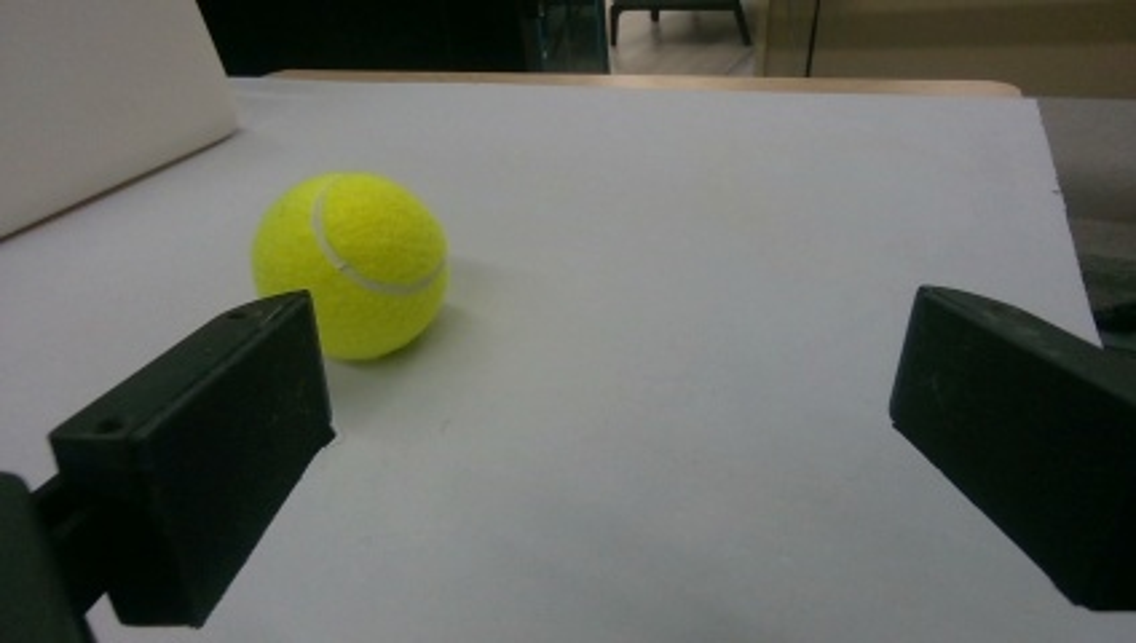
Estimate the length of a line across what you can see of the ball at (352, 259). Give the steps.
Real span ≈ 6.3 cm
Edge pixels: (281, 196), (428, 326)
Apparent span = sqrt((428 - 281)^2 + (326 - 196)^2) = 196 px
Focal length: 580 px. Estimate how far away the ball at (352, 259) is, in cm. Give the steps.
Distance from the camera = focal length * real span / apparent span = 580 * 6.3 / 196 = 18.6 cm
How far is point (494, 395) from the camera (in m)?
0.194
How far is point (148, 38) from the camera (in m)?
0.396
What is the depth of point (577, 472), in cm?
16.4
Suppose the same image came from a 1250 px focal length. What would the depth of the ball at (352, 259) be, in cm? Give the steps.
Distance from the camera = focal length * real span / apparent span = 1250 * 6.3 / 196 = 40.2 cm
